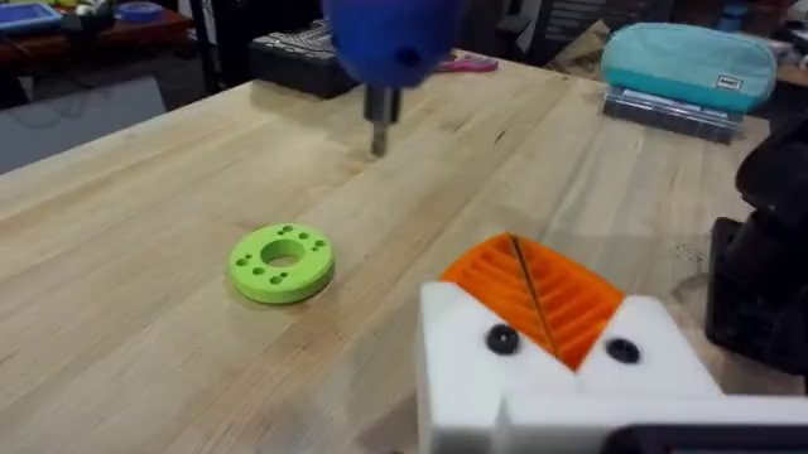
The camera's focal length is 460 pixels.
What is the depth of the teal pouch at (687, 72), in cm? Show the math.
Real size ≈ 11.1 cm
Edge pixels: (683, 100), (696, 26)
Apparent size = √((696 − 683)² + (100 − 26)²) = 75 px
Distance = focal length × real size ÷ apparent size = 460 × 11.1 ÷ 75 = 68.1 cm
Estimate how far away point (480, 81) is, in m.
0.838
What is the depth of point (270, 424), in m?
0.301
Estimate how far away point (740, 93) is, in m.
0.672
